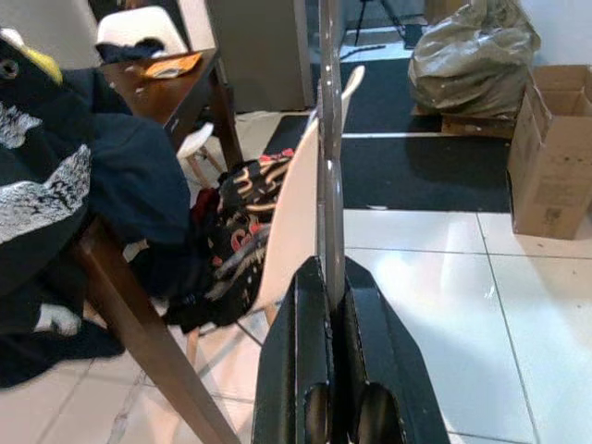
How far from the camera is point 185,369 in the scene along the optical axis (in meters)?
0.608

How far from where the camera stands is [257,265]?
1.867 feet

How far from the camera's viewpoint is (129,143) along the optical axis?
46.9 cm

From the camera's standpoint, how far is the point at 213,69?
87.0 centimetres

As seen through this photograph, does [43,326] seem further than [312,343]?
Yes

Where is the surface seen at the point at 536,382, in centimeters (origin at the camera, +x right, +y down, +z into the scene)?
(55.5, 36.8, 86.2)

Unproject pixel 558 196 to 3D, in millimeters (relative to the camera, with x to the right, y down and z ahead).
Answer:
(762, -66, 1084)

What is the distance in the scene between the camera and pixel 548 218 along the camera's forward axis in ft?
3.758

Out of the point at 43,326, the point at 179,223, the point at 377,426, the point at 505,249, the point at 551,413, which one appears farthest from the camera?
the point at 505,249

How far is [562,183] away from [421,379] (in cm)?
123.3

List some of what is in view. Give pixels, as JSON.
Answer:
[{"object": "hanger wire", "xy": [330, 111]}]

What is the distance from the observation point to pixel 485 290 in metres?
1.067

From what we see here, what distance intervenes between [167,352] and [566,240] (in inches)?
46.56

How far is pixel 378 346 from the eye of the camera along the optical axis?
0.071 meters

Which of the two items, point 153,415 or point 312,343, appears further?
point 153,415

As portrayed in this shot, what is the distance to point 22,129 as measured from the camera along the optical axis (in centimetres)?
33.4

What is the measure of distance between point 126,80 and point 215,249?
0.476 metres

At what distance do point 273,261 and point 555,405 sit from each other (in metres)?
0.734
